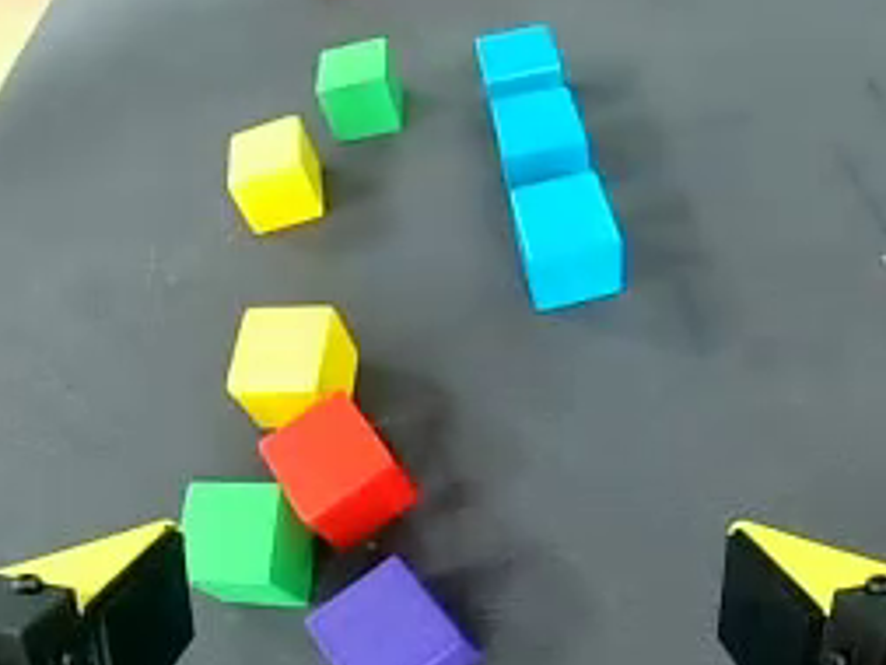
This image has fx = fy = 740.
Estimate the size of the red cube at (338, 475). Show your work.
True span: about 3.9 cm
Edge pixels: (297, 417), (376, 529)
Apparent span = sqrt((376 - 297)^2 + (529 - 417)^2) = 137 px
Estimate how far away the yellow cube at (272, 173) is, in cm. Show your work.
True span: about 4.2 cm
Edge pixels: (257, 126), (290, 226)
Apparent span = sqrt((290 - 257)^2 + (226 - 126)^2) = 105 px
Depth = focal length * true span / apparent span = 740 * 4.2 / 105 = 29.6 cm
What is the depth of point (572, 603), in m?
0.189
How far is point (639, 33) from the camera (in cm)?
33.0
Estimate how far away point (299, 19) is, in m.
0.386
